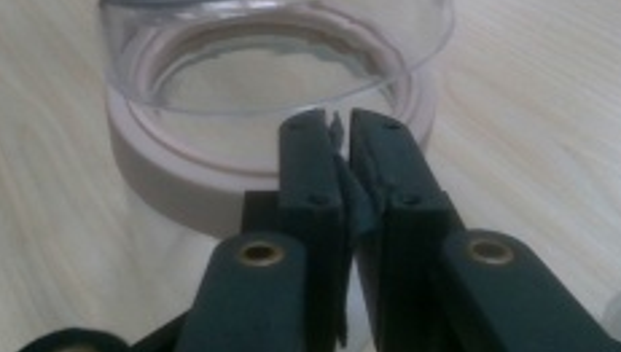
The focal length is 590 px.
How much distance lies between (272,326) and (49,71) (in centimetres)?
26.2

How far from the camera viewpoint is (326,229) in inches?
2.92

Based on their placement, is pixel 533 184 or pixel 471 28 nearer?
pixel 533 184

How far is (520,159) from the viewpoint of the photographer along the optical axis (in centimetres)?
25.9

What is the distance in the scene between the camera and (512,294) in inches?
2.48

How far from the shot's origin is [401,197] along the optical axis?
77 millimetres

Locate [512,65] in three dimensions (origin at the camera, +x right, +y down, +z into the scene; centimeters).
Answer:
(10.6, -5.8, 30.8)

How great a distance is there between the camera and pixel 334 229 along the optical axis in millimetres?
74

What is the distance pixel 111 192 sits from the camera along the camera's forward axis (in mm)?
230

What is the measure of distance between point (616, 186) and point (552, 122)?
4.2cm

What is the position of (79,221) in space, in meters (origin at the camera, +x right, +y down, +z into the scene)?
(-0.087, 0.017, 0.219)

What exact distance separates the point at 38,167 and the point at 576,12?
0.312m

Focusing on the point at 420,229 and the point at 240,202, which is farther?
the point at 240,202

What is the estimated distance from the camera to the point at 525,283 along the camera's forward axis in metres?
0.065

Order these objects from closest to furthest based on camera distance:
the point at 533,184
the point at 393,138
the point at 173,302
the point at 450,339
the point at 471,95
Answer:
1. the point at 450,339
2. the point at 393,138
3. the point at 173,302
4. the point at 533,184
5. the point at 471,95

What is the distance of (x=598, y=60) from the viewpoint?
31.7 cm

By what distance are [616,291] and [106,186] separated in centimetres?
19.4

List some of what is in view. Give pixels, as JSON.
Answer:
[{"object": "jar", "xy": [280, 65]}]
